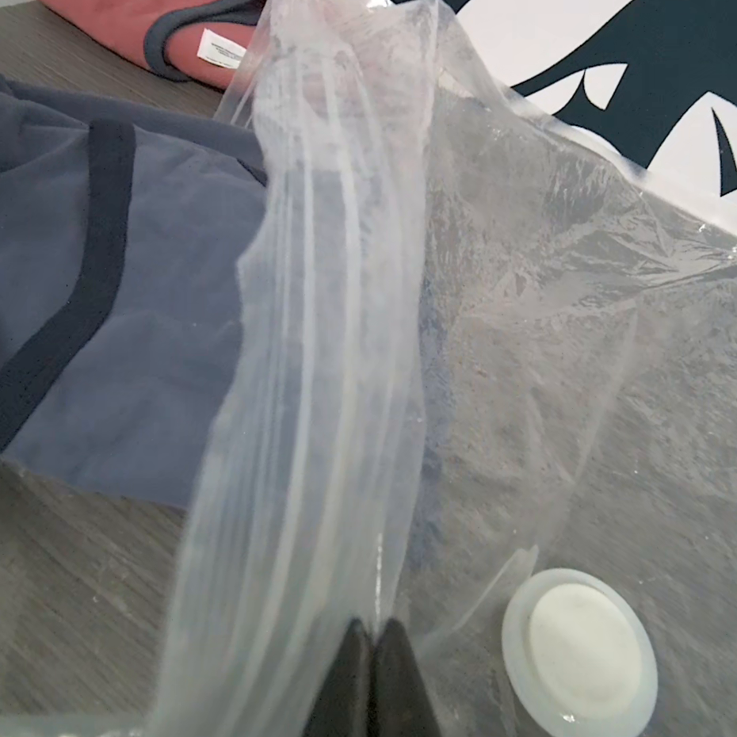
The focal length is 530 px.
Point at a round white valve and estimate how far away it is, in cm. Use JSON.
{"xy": [579, 671], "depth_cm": 19.0}
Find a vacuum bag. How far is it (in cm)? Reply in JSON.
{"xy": [599, 354], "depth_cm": 29.4}
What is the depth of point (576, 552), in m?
0.221
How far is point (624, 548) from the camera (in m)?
0.225
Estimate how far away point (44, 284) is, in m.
0.201
